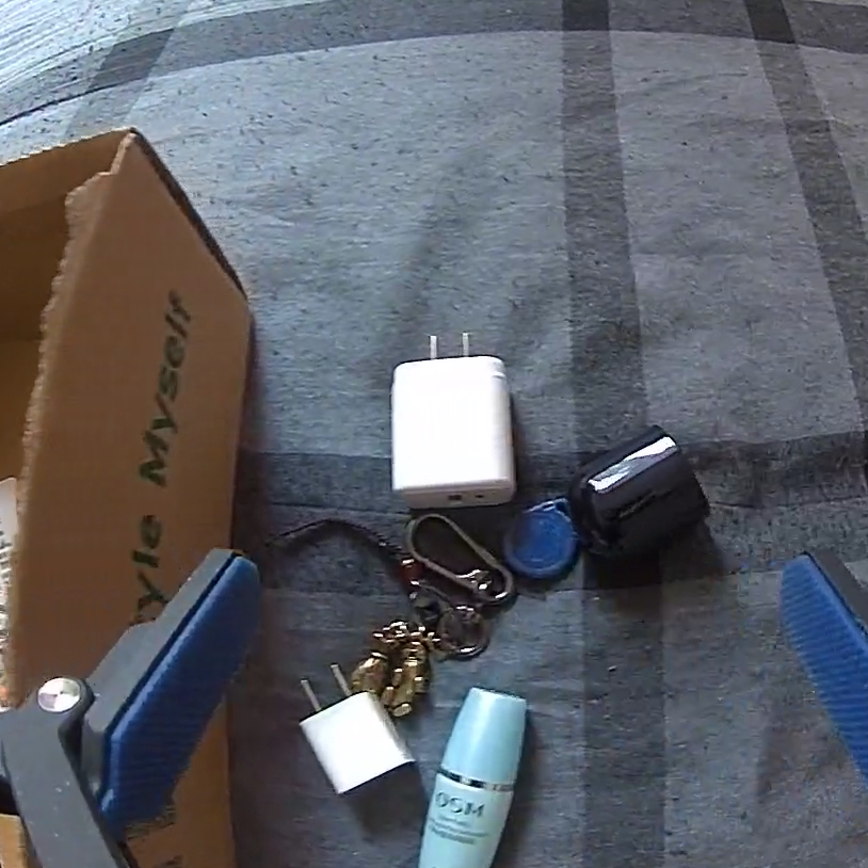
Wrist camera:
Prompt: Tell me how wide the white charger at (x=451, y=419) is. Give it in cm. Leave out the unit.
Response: 4.3

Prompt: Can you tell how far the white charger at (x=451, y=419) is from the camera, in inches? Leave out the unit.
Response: 9.1

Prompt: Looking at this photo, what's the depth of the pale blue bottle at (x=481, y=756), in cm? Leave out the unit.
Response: 18.6

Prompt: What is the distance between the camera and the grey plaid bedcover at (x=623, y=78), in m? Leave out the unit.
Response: 0.325

